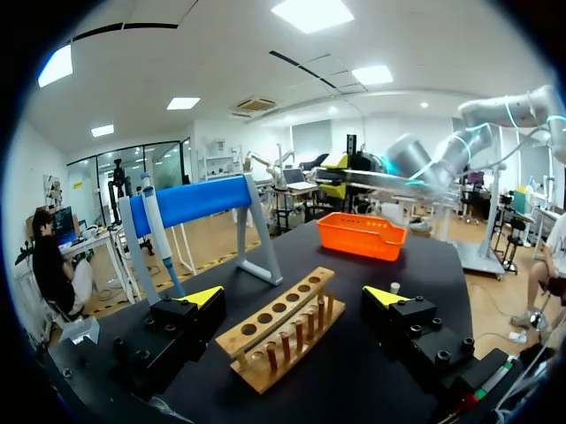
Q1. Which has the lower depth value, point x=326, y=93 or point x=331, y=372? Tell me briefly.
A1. That's point x=331, y=372.

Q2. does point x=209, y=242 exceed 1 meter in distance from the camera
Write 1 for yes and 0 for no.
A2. 1

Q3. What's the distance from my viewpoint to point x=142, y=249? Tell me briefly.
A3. Approximately 2.47 meters.

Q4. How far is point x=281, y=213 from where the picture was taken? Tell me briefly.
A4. I'd estimate 2.85 meters.

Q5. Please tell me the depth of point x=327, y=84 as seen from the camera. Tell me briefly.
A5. Roughly 2.75 meters.

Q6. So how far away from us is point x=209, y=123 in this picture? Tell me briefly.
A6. The camera is 4.12 meters from point x=209, y=123.

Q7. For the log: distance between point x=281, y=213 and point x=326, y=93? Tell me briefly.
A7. ~2.75 meters

